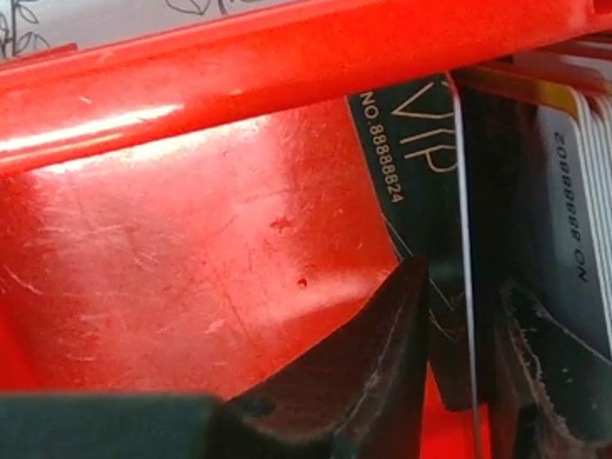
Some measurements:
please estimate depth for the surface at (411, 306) ~0.112 m
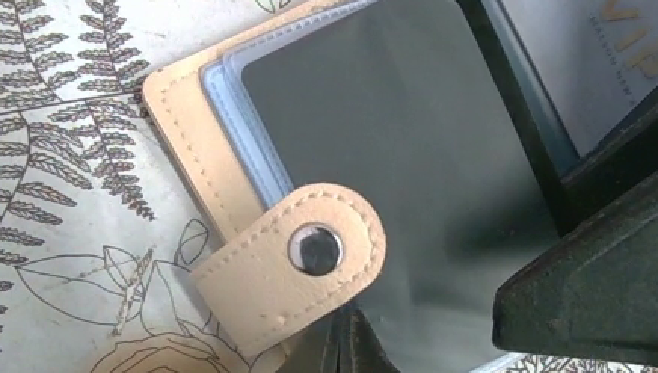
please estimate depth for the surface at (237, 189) ~0.149 m
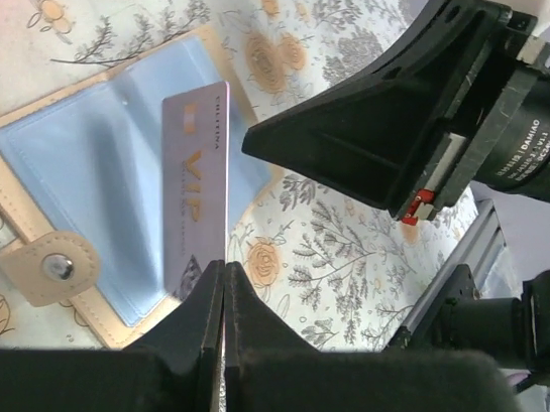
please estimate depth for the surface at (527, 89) ~0.186 m
